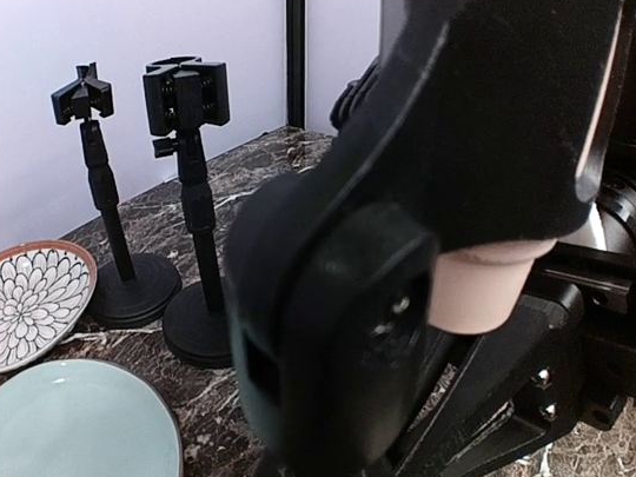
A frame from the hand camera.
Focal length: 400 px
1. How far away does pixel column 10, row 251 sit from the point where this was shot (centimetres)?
I'd estimate 39 centimetres.
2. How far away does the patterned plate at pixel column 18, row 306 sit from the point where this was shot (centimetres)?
I'd estimate 35 centimetres.
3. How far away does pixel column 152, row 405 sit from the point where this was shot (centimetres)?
I'd estimate 27 centimetres.
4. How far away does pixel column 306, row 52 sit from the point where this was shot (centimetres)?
I'd estimate 82 centimetres.
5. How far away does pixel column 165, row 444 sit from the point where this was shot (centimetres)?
I'd estimate 24 centimetres.
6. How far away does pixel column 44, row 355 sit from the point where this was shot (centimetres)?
I'd estimate 32 centimetres.
